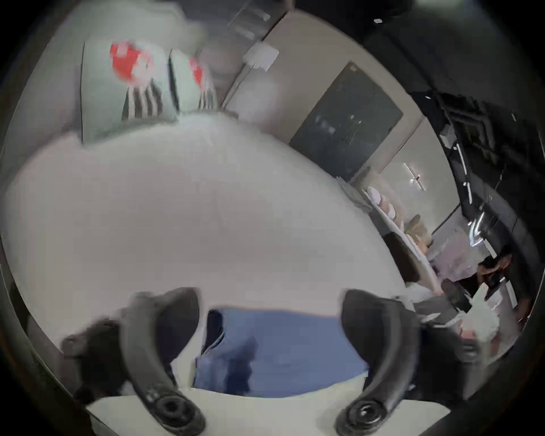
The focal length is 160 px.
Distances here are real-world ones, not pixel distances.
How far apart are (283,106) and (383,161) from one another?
224.1 centimetres

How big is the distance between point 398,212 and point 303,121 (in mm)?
2817

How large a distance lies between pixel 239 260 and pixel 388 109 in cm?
352.4

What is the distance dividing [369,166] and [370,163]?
85 mm

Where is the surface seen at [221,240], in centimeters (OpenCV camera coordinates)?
(-9.0, 4.0, 27.3)

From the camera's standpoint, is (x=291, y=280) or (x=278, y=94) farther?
(x=278, y=94)

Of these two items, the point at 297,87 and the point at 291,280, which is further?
the point at 297,87

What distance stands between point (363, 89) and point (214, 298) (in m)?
3.346

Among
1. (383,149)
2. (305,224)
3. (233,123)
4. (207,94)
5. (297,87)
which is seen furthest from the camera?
(383,149)

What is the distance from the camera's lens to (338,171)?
2926mm

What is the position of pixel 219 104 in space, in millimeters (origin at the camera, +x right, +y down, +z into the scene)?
(-839, -1787, 2057)

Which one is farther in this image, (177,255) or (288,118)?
(288,118)

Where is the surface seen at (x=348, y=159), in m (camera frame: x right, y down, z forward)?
(1.462, -1.121, 2.758)

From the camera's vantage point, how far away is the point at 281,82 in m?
2.021

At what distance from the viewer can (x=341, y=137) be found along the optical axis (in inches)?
99.55

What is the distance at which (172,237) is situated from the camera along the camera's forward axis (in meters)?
0.220

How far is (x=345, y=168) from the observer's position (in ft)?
9.448

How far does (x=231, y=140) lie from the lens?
2.174ft

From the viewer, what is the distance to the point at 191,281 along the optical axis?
0.193m

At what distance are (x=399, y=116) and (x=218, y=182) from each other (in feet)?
11.816

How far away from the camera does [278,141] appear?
1.196 metres

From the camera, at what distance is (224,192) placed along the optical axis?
1.214 feet

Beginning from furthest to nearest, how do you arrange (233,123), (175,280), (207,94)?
(233,123)
(207,94)
(175,280)
